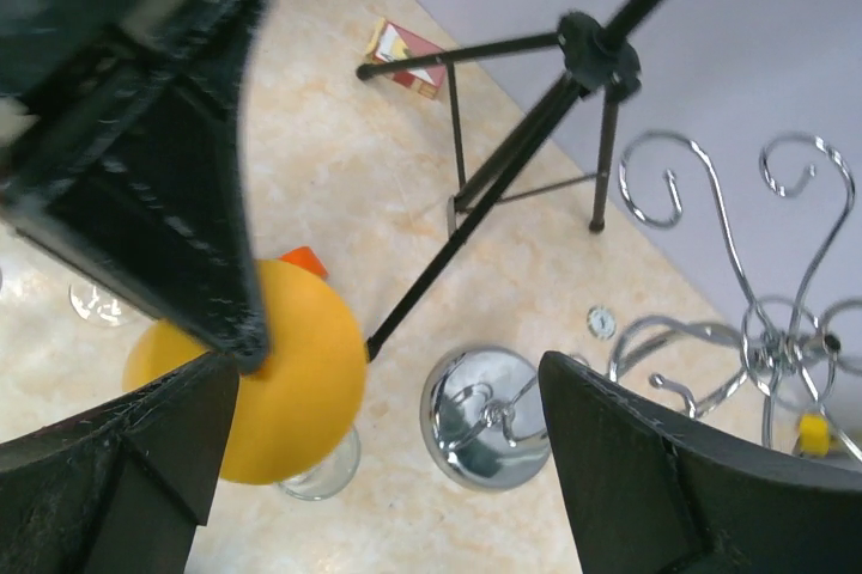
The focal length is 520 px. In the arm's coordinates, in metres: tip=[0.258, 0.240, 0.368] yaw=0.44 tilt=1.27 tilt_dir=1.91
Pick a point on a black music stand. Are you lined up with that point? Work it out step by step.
Black music stand: pixel (600, 56)
Going straight down, the gripper lands at: (346, 389)
Gap right in the picture ~ 0.174 m
Gap up in the picture ~ 0.244 m
Picture right, in the arm's axes = (cos(yaw), sin(yaw)) = (cos(0.44), sin(0.44)) = (0.905, 0.426)
Picture up, in the arm's axes = (-sin(yaw), cos(yaw)) = (-0.426, 0.905)
Move = gap right * picture right + gap up * picture up = 0.174 * (0.905, 0.426) + 0.244 * (-0.426, 0.905) = (0.054, 0.295) m
Goal = tip + move = (0.258, 0.240) + (0.054, 0.295) = (0.312, 0.535) m
Distance to move = sqrt(0.054**2 + 0.295**2) = 0.300 m
Lined up (within 0.02 m)? 0.300 >= 0.02, so no
